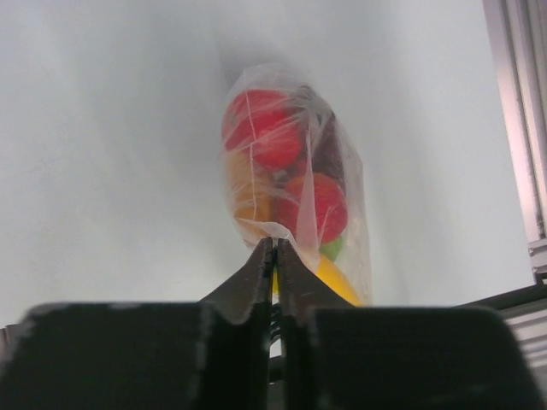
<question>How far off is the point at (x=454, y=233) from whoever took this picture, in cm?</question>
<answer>Roughly 43.7 centimeters.</answer>
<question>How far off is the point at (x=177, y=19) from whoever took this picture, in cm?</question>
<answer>Roughly 38.8 centimeters.</answer>
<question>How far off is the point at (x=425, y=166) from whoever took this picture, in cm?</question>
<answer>Roughly 41.8 centimeters.</answer>
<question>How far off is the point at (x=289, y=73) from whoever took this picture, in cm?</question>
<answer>Roughly 40.1 centimeters.</answer>
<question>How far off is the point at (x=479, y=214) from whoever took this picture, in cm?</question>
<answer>Roughly 42.9 centimeters.</answer>
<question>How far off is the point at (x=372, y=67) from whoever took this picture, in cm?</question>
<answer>Roughly 39.7 centimeters.</answer>
